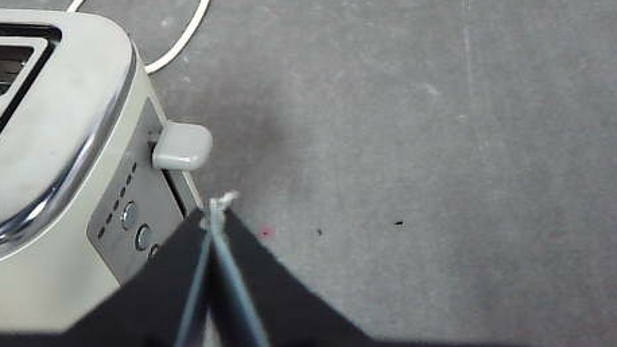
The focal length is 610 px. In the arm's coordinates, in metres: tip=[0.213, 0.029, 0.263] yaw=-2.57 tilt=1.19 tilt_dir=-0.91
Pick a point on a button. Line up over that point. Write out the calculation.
Button: pixel (130, 215)
Where the gripper would land: below the picture
Error right in the picture: about -0.073 m
Error up in the picture: about 0.099 m
Picture right, in the arm's axes = (cos(yaw), sin(yaw)) = (cos(-2.57), sin(-2.57)) = (-0.841, -0.541)
Picture up, in the arm's axes = (-sin(yaw), cos(yaw)) = (0.541, -0.841)
Move = error right * picture right + error up * picture up = -0.073 * (-0.841, -0.541) + 0.099 * (0.541, -0.841) = (0.115, -0.044) m
New position = tip + move = (0.213, 0.029) + (0.115, -0.044) = (0.328, -0.015) m
Distance to move = sqrt(0.115^2 + (-0.044)^2) = 0.123 m
Lined up to begin with (within 0.02 m)? 0.123 >= 0.02, so no
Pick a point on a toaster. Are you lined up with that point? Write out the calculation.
Toaster: pixel (70, 97)
Where the gripper would land: below the picture
Error right in the picture: about -0.087 m
Error up in the picture: about 0.127 m
Picture right, in the arm's axes = (cos(yaw), sin(yaw)) = (cos(-2.57), sin(-2.57)) = (-0.841, -0.541)
Picture up, in the arm's axes = (-sin(yaw), cos(yaw)) = (0.541, -0.841)
Move = error right * picture right + error up * picture up = -0.087 * (-0.841, -0.541) + 0.127 * (0.541, -0.841) = (0.142, -0.060) m
New position = tip + move = (0.213, 0.029) + (0.142, -0.060) = (0.355, -0.031) m
Distance to move = sqrt(0.142^2 + (-0.060)^2) = 0.154 m
Lined up (within 0.02 m)? 0.154 >= 0.02, so no
